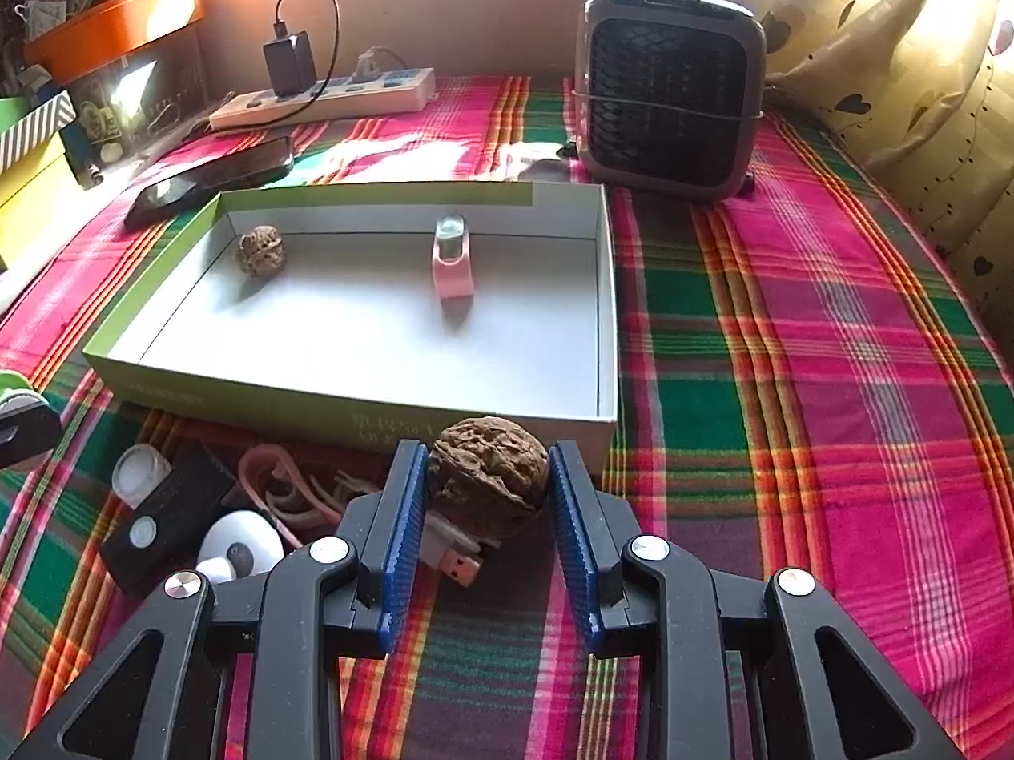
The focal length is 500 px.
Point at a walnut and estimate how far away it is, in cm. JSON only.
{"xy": [488, 472], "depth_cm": 10.7}
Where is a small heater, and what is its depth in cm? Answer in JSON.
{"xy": [670, 70], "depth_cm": 24.2}
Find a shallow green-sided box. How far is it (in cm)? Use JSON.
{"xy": [341, 348], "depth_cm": 22.3}
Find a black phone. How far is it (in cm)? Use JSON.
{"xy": [261, 164], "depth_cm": 36.4}
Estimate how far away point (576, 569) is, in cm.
8.2
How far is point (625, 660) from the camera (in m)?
0.124
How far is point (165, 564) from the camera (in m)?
0.135
